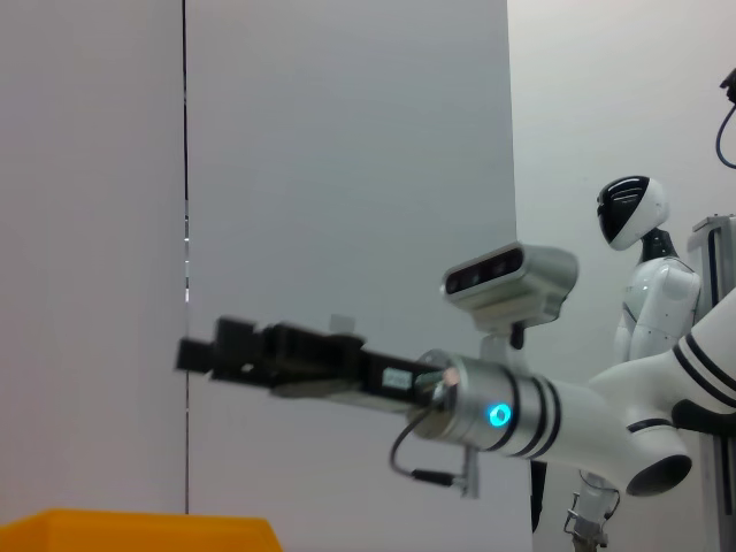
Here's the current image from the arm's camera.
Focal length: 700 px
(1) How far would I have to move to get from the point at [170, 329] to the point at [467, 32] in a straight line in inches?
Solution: 18.9
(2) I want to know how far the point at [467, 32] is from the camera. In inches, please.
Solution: 31.3
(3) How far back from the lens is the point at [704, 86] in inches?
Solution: 92.7
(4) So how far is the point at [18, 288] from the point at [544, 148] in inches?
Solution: 83.6
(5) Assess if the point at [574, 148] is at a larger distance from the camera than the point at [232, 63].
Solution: yes
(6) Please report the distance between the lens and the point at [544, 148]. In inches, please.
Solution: 96.6
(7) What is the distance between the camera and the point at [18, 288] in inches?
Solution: 23.8
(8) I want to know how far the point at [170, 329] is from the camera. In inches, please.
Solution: 32.1
